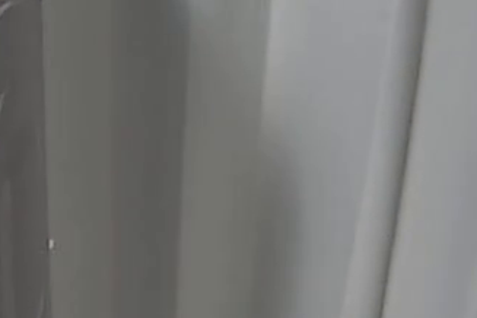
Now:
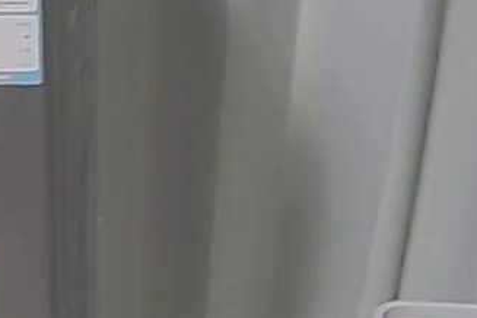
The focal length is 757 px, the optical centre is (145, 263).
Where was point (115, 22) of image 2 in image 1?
[73, 29]
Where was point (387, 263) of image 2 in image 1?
[369, 278]
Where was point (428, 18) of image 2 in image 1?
[406, 19]
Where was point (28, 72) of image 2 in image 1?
out of view
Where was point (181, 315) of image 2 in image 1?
out of view
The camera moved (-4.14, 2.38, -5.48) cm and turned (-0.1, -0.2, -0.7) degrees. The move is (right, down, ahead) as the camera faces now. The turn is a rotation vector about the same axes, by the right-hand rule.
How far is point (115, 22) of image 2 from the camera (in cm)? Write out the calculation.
Same point in image 1: (73, 29)
Lens distortion: too large to triangulate
Depth ~ 93.5 cm
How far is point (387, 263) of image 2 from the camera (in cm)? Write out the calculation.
Same point in image 1: (369, 278)
Lens distortion: too large to triangulate
Depth ~ 103.6 cm
